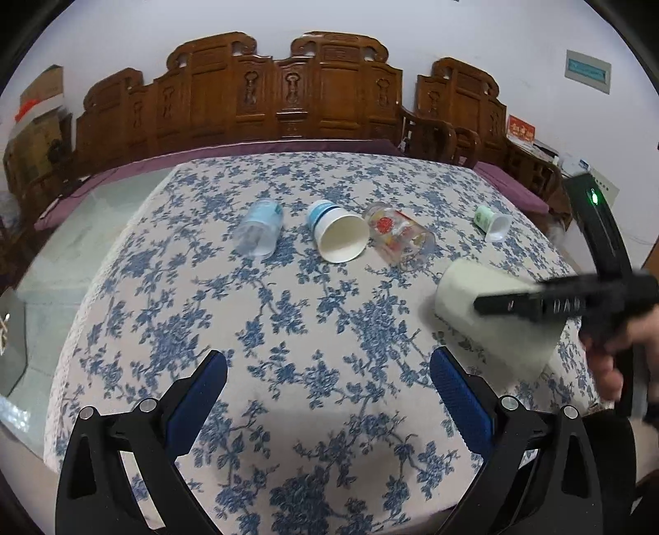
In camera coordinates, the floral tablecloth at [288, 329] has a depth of 26 cm.
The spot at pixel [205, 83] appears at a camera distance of 93 cm.
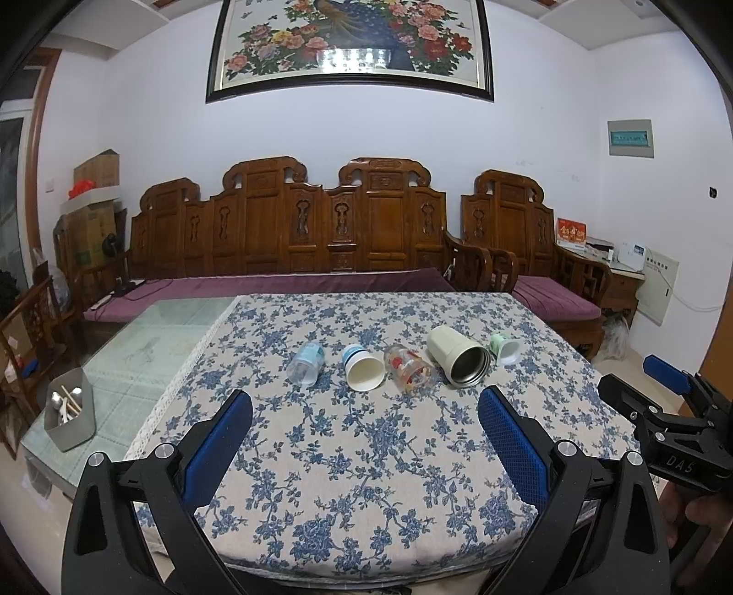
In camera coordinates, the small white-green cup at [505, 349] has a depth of 56 cm.
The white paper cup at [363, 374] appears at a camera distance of 50 cm.
